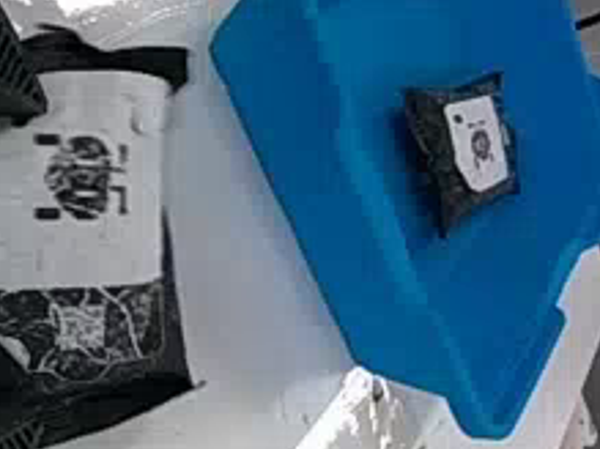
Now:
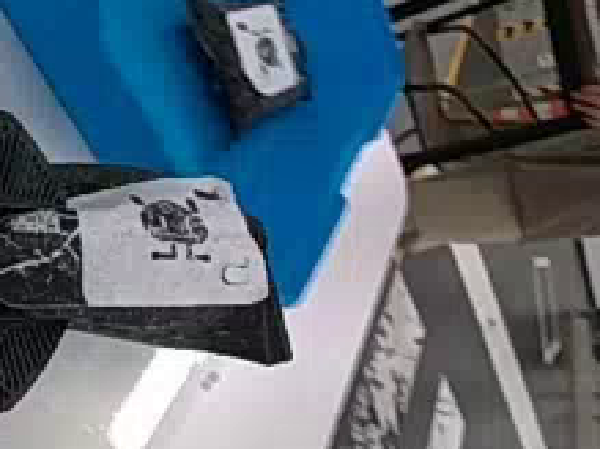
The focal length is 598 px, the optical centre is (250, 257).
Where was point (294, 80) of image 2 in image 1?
[506, 174]
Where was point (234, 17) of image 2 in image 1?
[451, 109]
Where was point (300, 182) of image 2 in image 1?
[509, 288]
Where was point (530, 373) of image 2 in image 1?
out of view
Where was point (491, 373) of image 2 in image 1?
out of view
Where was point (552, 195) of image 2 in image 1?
out of view
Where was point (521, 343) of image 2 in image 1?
out of view
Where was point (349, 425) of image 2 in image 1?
out of view
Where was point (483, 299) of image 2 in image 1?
out of view
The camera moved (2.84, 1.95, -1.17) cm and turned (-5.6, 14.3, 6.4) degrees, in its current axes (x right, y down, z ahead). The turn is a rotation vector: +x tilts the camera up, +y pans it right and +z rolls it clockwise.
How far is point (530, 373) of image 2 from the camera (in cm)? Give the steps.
Match in image 1: out of view, so can't triangulate
Depth by eye ≈ 501.5 cm
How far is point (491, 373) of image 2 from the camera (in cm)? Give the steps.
Match in image 1: out of view, so can't triangulate
Depth by eye ≈ 395.8 cm
